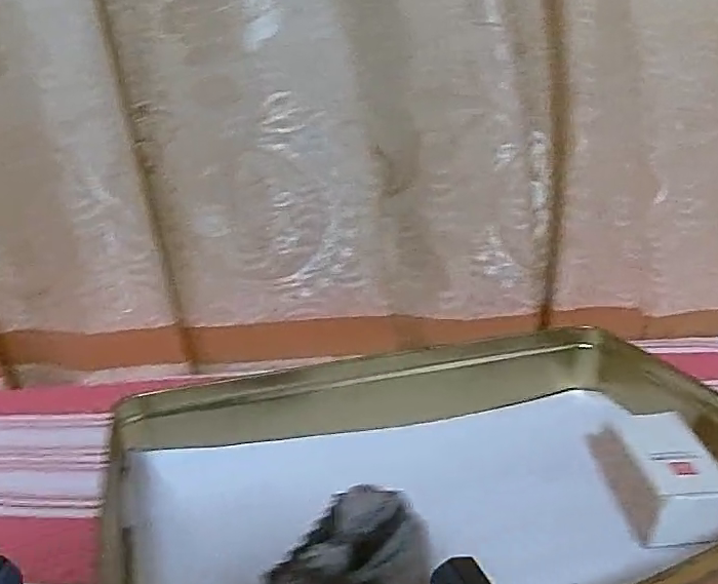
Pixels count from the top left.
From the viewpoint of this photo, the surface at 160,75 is 15.8 inches away.
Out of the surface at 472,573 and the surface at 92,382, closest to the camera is the surface at 472,573.
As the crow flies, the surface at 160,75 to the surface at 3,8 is 4.8 inches.
